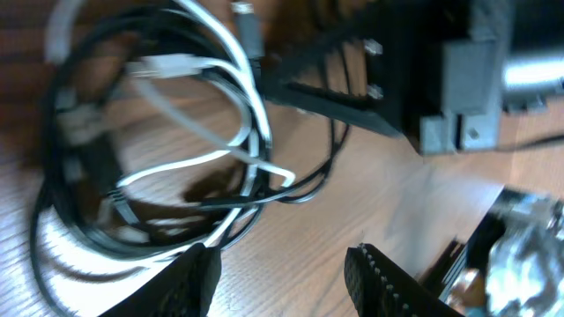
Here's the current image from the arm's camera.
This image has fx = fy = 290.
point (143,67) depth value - 12.8 centimeters
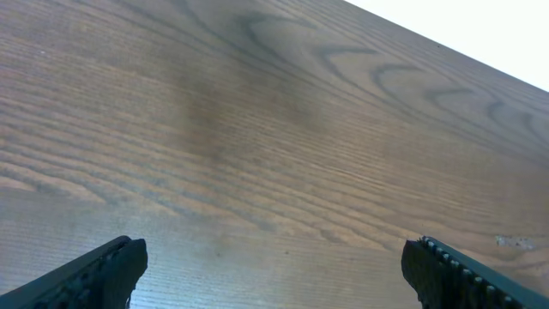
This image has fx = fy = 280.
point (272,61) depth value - 36.4 centimeters
